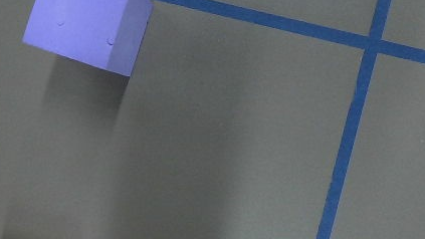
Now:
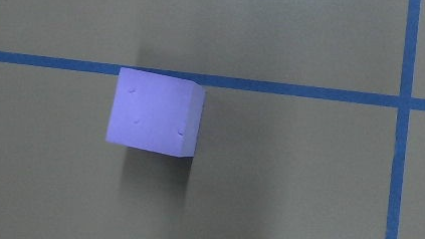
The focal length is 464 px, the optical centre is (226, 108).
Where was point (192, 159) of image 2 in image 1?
[128, 80]
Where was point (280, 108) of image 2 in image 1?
[234, 35]
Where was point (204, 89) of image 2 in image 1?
[151, 3]
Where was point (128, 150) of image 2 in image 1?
[56, 61]
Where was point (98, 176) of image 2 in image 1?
[21, 87]
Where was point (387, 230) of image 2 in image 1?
[332, 182]
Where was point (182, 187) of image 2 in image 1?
[113, 110]
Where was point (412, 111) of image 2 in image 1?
[379, 55]
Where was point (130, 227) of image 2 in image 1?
[50, 147]
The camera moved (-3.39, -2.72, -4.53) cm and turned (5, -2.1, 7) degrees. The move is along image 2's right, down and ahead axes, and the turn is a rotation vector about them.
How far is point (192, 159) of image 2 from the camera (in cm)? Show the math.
Match in image 1: (128, 80)
Lens distortion: small
With the camera's turn undone = (128, 80) rotated by (-5, 2.1, -7) degrees = (145, 132)
Shift in x = 145 − 192 = -47 px
Pixels from centre = 145 − 226 = -81 px
Depth = (focal length × move right − pixels from centre × move ahead) ÷ shift = (464 × (-3.39) − (-81) × (-4.53)) ÷ (-47) = (-1572.96 − 366.93) ÷ (-47) = -1939.89 ÷ (-47) = 41.3 cm
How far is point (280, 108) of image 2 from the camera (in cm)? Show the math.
Match in image 1: (234, 35)
Lens distortion: small
With the camera's turn undone = (234, 35) rotated by (-5, 2.1, -7) degrees = (244, 74)
Shift in x = 244 − 280 = -36 px
Pixels from centre = 244 − 226 = 18 px
Depth = (focal length × move right − pixels from centre × move ahead) ÷ shift = (464 × (-3.39) − 18 × (-4.53)) ÷ (-36) = (-1572.96 − (-81.54)) ÷ (-36) = -1491.42 ÷ (-36) = 41.4 cm
